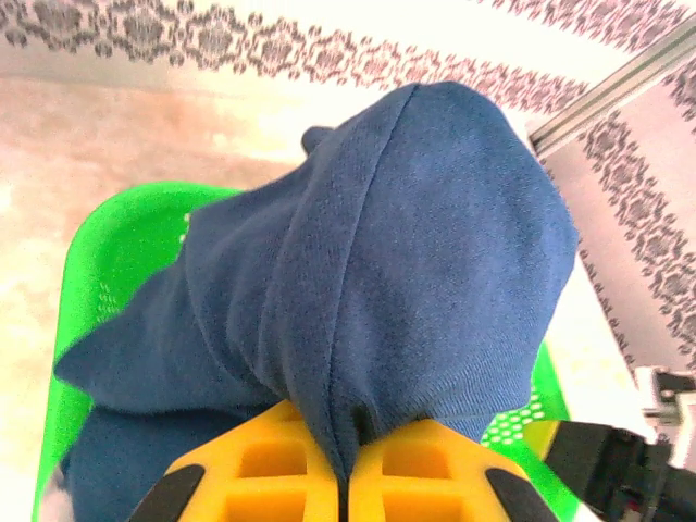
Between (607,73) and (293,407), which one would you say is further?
(607,73)

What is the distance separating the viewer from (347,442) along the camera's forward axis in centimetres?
6.7

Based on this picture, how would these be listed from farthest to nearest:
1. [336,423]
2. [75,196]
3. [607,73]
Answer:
[607,73]
[75,196]
[336,423]

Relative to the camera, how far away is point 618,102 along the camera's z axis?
635 mm

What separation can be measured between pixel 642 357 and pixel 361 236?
2.446ft

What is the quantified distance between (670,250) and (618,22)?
31.7cm

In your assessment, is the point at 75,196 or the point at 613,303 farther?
the point at 613,303

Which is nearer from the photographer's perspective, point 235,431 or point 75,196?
point 235,431

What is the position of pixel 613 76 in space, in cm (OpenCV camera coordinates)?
(39.9, -27.5, 61.8)

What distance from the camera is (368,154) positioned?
0.077 metres

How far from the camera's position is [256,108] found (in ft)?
1.526

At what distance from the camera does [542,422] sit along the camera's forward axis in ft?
1.156

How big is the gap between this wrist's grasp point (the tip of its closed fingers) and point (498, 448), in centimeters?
33.9

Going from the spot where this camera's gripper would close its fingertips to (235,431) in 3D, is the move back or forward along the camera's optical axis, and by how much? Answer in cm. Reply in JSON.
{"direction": "back", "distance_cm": 1.9}

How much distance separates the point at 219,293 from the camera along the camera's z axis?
9.7 centimetres

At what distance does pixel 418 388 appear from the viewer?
6.9 cm

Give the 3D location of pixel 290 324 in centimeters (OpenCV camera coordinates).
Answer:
(-0.8, 1.0, 7.3)

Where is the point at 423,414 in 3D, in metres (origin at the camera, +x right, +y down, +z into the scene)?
(0.014, 0.025, 0.072)

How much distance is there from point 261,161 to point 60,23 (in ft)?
0.642

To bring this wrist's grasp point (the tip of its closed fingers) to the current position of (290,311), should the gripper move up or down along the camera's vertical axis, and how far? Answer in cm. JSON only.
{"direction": "up", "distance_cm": 2.6}

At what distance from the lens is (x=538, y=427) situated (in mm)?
352

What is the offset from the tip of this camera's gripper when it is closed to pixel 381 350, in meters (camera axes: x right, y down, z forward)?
(0.006, -0.020, -0.023)

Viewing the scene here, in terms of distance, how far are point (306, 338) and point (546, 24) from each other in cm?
55.7

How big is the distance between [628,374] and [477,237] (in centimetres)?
66.4

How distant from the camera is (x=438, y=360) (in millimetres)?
70

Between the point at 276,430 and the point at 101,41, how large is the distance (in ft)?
1.314

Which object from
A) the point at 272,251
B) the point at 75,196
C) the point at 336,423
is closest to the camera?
the point at 336,423
